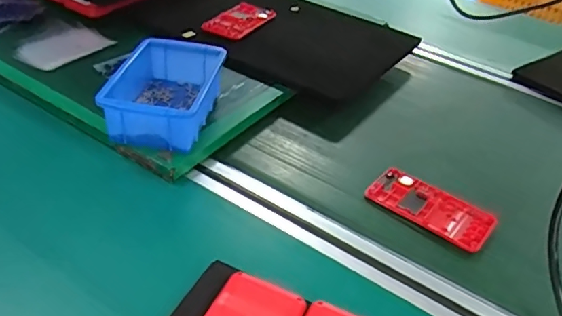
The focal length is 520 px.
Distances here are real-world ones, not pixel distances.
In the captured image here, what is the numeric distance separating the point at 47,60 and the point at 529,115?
2.069 ft

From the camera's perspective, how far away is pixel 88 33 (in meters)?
0.710

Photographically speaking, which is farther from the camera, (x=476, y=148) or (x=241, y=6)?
(x=241, y=6)

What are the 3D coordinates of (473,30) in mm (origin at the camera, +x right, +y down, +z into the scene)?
(433, -287, 1167)

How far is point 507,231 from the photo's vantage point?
0.513 metres

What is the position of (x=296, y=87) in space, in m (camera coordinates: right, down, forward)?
(0.020, -0.091, 0.668)

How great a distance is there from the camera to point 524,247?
1.628 feet

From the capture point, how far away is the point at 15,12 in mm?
721

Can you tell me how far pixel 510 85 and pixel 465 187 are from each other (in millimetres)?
296

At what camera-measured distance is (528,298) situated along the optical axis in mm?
451

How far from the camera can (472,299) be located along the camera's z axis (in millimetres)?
453

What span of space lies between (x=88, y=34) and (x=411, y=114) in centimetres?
44.7

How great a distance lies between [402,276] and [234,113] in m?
0.258

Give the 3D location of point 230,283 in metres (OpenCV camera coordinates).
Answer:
(-0.038, 0.095, 0.393)

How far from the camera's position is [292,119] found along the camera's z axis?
628 millimetres

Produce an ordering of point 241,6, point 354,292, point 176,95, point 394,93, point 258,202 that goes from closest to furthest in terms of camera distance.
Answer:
point 354,292
point 258,202
point 176,95
point 394,93
point 241,6

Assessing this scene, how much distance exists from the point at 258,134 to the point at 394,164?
0.158m

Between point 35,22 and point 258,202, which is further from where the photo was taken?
point 35,22

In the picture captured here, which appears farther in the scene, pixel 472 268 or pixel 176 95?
pixel 176 95

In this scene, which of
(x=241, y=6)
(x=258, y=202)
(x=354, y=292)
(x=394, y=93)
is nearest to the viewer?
(x=354, y=292)

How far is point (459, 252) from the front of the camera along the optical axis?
487mm

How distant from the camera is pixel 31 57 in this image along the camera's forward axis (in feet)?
2.126

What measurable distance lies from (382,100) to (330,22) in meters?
0.209
